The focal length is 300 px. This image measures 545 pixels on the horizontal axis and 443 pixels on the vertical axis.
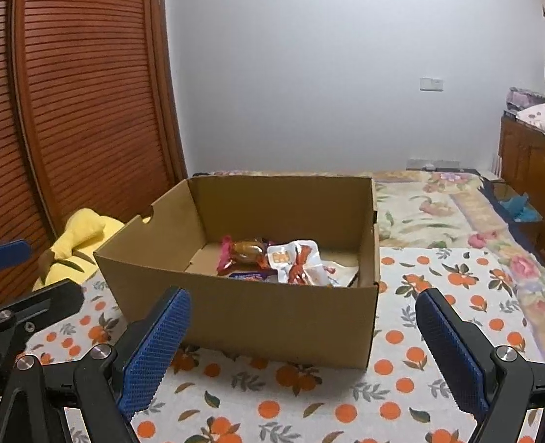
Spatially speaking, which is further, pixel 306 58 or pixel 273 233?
pixel 306 58

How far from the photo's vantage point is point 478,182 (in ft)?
4.078

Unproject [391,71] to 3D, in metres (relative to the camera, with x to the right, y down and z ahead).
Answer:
(0.804, -1.030, 1.773)

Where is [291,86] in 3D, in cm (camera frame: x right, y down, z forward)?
(12.4, -96.2, 200.1)

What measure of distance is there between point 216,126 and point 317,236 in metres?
2.037

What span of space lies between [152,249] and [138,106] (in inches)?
39.14

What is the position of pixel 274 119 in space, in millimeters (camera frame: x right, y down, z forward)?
(8, -753, 2155)

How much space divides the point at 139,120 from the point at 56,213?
1.873 feet

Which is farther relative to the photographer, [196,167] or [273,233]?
[196,167]

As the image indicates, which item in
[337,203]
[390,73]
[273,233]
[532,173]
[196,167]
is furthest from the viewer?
[196,167]

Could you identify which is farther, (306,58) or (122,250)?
(306,58)

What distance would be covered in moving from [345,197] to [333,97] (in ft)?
5.834

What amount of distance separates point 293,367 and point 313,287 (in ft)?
0.411

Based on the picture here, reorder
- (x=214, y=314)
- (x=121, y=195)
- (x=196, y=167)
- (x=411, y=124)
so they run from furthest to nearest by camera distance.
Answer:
(x=196, y=167) → (x=411, y=124) → (x=121, y=195) → (x=214, y=314)

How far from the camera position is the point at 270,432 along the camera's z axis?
0.232 metres

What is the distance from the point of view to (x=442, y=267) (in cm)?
39.9

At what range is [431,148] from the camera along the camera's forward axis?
6.450ft

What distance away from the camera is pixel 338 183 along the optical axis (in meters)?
0.431

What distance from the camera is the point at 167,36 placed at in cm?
198.4

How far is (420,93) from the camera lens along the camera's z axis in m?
1.791

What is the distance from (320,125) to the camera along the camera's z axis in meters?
2.097

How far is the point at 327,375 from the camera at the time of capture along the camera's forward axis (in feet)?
0.929

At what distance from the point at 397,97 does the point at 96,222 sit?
1966 millimetres
